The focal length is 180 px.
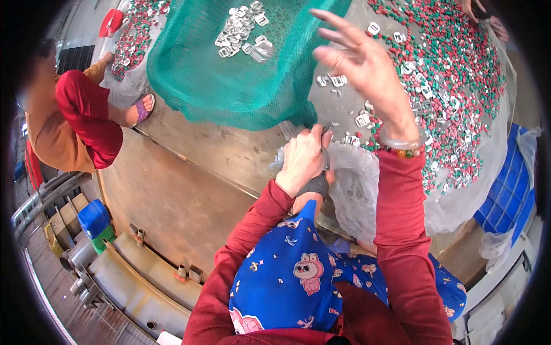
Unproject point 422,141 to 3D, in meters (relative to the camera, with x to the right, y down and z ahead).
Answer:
(0.168, -0.040, 0.154)

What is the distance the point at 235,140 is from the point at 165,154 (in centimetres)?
50.3

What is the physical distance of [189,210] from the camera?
0.87 meters

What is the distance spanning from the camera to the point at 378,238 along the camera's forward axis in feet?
0.81

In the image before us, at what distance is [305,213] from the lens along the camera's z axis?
287 millimetres

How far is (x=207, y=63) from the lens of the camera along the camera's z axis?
383 millimetres

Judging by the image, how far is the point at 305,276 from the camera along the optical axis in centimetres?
16.1

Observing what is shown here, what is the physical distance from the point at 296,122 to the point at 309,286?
34.4 cm

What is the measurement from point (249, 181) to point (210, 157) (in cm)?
15.2

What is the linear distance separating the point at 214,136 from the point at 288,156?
0.29 meters

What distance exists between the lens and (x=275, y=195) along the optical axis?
0.29 m

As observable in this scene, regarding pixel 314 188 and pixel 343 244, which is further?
pixel 343 244

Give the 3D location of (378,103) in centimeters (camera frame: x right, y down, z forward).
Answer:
(9.8, -7.1, 14.2)

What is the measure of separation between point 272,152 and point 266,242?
1.039 ft

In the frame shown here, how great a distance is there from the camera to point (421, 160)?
157 mm

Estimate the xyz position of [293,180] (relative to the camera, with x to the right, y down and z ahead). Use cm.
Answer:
(2.4, 0.9, 29.7)

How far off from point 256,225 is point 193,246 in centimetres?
96.3

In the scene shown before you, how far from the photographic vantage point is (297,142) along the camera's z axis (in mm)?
314

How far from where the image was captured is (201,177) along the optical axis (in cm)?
76.0
